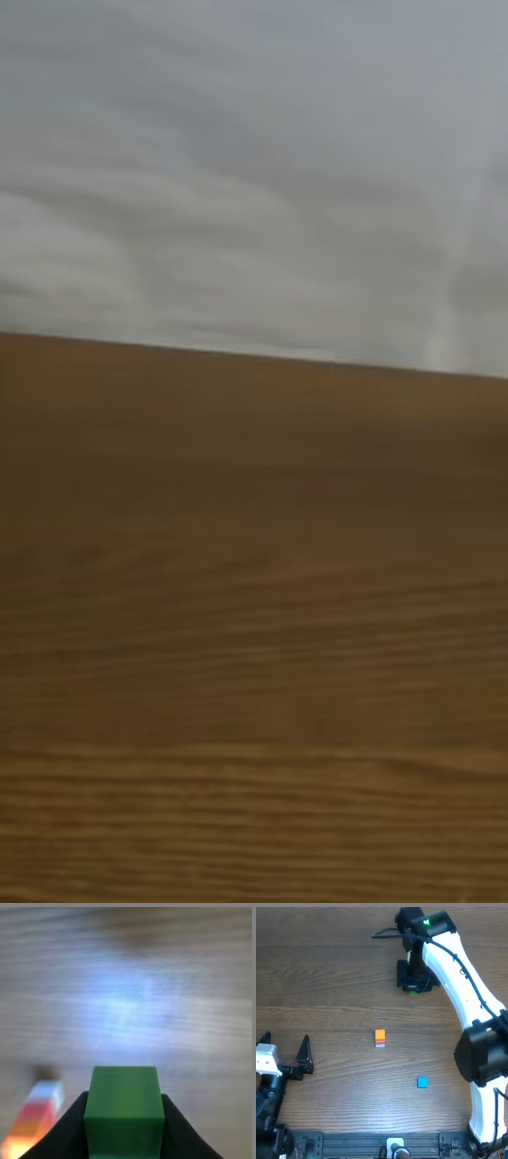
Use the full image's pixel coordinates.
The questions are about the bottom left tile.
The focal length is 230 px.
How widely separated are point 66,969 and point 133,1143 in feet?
0.478

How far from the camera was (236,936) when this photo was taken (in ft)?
0.561

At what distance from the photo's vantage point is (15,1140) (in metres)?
0.189

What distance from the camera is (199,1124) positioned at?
0.864 feet

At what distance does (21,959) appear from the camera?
0.597 feet

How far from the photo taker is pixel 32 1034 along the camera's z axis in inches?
8.34

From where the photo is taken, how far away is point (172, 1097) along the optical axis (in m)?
0.244

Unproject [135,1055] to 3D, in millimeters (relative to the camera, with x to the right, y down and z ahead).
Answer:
(9, 22, 221)

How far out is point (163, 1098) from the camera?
8.8cm

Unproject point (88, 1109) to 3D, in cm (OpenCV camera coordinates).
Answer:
(-1.3, 2.7, 8.0)

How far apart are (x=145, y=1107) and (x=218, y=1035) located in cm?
15.2

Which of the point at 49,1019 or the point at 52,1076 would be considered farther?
the point at 52,1076

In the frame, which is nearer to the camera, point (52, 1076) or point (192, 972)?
point (192, 972)

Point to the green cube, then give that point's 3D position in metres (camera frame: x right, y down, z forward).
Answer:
(124, 1099), at (-0.001, 0.024, 0.083)

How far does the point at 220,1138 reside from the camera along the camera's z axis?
274mm

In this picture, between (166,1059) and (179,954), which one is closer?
(179,954)

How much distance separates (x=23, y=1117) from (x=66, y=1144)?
16.9 centimetres

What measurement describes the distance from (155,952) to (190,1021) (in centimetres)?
6.7
